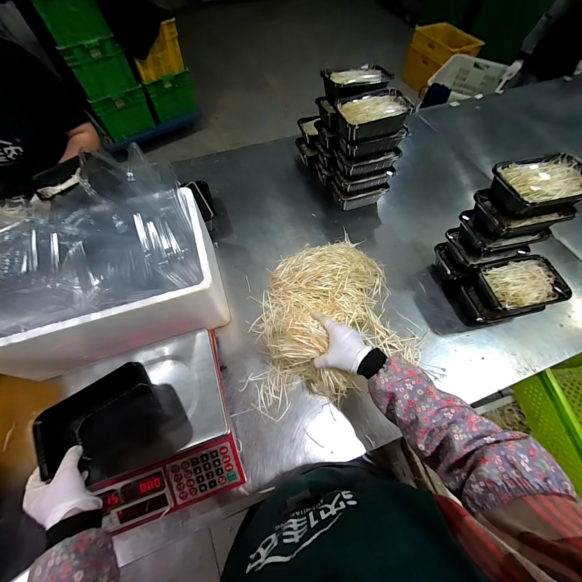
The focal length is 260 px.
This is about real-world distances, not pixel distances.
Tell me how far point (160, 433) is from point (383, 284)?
634 mm

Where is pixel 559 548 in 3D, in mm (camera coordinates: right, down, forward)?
(206, 197, 201)

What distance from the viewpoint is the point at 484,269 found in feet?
2.088

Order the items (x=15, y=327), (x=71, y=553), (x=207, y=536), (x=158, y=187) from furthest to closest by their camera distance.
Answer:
1. (x=207, y=536)
2. (x=158, y=187)
3. (x=15, y=327)
4. (x=71, y=553)

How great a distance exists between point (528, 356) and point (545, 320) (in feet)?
0.407

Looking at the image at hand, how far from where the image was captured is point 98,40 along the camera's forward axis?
171.9 cm

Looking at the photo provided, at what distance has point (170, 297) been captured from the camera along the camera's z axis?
0.510 m

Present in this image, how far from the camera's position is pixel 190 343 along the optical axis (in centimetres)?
55.7

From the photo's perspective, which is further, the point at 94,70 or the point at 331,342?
the point at 94,70

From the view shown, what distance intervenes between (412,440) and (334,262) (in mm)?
429

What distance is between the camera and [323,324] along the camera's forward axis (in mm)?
517

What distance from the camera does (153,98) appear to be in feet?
7.009

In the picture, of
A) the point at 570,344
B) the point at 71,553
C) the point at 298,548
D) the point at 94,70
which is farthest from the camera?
the point at 94,70

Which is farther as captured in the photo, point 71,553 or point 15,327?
point 15,327

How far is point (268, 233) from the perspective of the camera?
2.827ft

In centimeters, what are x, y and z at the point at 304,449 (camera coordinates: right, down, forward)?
(2.8, 33.7, 55.8)

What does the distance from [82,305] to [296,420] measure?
490mm

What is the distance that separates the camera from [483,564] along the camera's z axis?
20.9cm

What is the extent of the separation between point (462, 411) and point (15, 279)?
67.9 centimetres

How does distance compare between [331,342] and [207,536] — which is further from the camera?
[207,536]

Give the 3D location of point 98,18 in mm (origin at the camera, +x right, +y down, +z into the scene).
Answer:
(-1206, -1705, 1644)

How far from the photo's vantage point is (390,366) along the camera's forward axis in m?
0.426

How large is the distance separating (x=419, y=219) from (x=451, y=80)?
209.3cm
